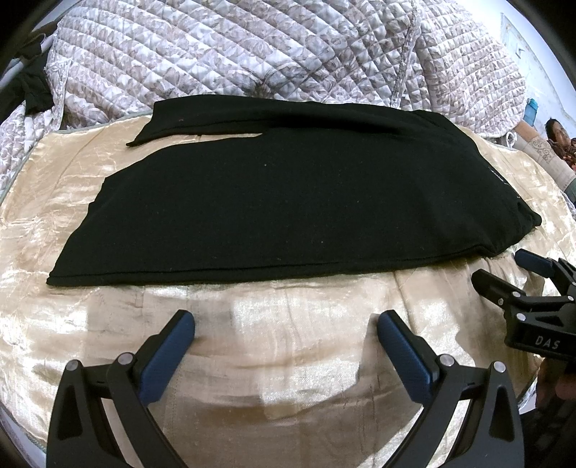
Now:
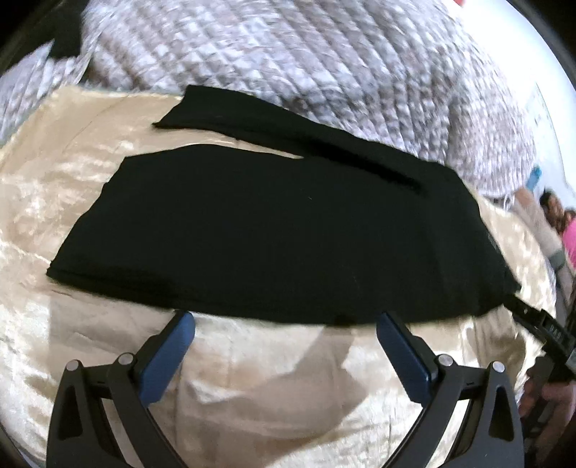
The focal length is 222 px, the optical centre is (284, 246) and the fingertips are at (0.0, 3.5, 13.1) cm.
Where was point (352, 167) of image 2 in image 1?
[317, 130]
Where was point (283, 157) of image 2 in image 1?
[242, 138]
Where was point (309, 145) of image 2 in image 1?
[271, 121]
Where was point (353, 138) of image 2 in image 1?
[322, 105]
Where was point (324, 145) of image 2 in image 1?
[288, 116]
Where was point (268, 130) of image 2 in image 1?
[230, 118]
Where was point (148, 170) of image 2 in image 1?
[124, 181]
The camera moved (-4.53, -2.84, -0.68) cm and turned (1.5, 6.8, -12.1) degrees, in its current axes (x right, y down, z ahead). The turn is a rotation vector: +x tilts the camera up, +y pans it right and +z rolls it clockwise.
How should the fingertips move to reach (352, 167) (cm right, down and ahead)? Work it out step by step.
Match in image 1: (317, 130)
Lens distortion: large, but it has little effect on this depth
Without the rotation = (317, 130) rotated by (-1.5, -6.8, 12.1) degrees = (313, 146)
Disparity in x = 313 - 352 = -39 px
Pixels from centre = 313 - 284 = 29 px
Depth = (focal length × move right - pixels from centre × move ahead) / disparity = (222 × (-4.53) - 29 × (-0.68)) / (-39) = (-1005.66 - (-19.72)) / (-39) = -985.94 / (-39) = 25.3 cm
Right of the camera ≈ 8.4 cm
Down from the camera ≈ -9.8 cm
From the fingertips = (right, down, depth) - fingertips = (8.4, -9.8, 25.3) - (0.0, 3.5, 13.1) = (8.4, -13.3, 12.2) cm
Is that point where the fingertips would close? no
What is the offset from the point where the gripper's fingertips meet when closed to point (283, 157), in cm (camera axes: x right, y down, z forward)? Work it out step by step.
Match in image 1: (242, 138)
Lens distortion: large, but it has little effect on this depth
Without the rotation = (242, 138) rotated by (-1.5, -6.8, 12.1) degrees = (238, 133)
Disparity in x = 238 - 283 = -45 px
Pixels from centre = 238 - 284 = -46 px
Depth = (focal length × move right - pixels from centre × move ahead) / disparity = (222 × (-4.53) - (-46) × (-0.68)) / (-45) = (-1005.66 - 31.28) / (-45) = -1036.94 / (-45) = 23.0 cm
Right of the camera ≈ -0.2 cm
Down from the camera ≈ -9.9 cm
From the fingertips = (right, down, depth) - fingertips = (-0.2, -9.9, 23.0) - (0.0, 3.5, 13.1) = (-0.2, -13.4, 9.9) cm
Is that point where the fingertips would close? no
